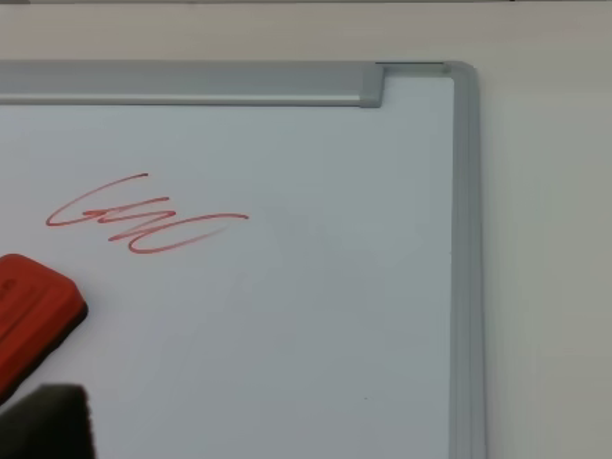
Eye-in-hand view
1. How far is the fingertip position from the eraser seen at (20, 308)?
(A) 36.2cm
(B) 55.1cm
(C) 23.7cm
A
